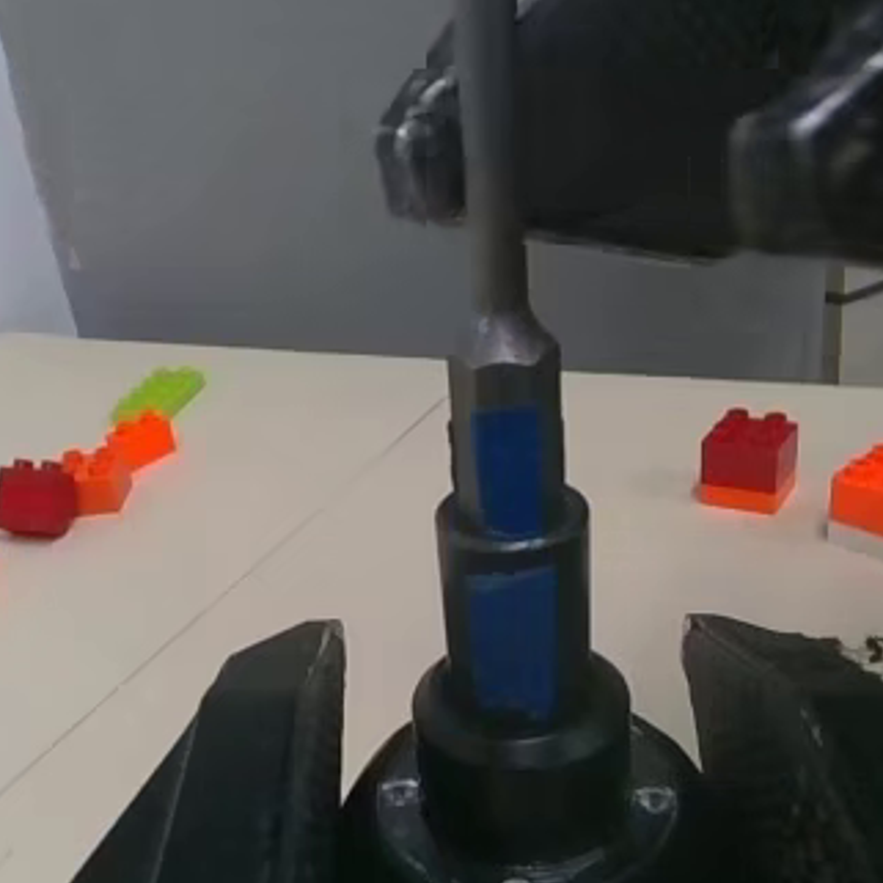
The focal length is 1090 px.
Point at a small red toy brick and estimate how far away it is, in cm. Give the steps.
Position in the image: (37, 496)
Edges: (32, 533), (40, 465)
Span in pixels = √((40 - 32)² + (533 - 465)²) = 68 px
Physical span ≈ 2.9 cm
Depth = focal length × physical span / span in pixels = 1090 × 2.9 / 68 = 46.5 cm
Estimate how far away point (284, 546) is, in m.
0.43
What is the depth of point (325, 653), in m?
0.08
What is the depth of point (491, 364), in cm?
6.6
